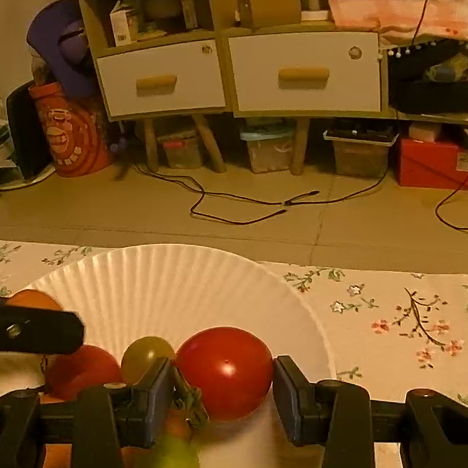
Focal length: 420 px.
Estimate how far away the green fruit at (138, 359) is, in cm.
21.0
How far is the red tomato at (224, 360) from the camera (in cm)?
14.9
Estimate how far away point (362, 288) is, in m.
0.257
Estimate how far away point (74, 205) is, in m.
1.222
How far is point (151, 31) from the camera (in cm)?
104.3
